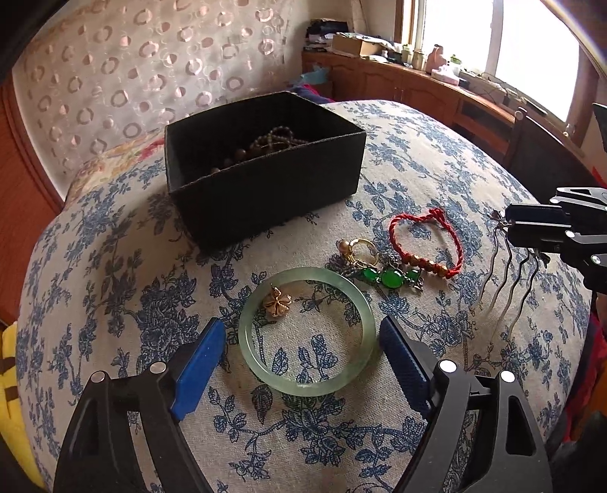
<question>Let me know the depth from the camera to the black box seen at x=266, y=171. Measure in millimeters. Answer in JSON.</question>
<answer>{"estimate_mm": 123}</answer>
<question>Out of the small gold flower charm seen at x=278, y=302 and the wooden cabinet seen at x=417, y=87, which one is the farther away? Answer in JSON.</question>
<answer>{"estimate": "wooden cabinet"}</answer>
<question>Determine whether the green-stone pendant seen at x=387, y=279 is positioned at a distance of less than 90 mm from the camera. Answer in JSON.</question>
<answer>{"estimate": false}</answer>
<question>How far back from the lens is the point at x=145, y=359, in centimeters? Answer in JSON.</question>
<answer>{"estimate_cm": 10.7}</answer>
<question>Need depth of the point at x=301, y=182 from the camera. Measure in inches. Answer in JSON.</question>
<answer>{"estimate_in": 5.6}</answer>
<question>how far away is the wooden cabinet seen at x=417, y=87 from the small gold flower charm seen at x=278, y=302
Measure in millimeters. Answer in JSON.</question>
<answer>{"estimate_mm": 1465}</answer>
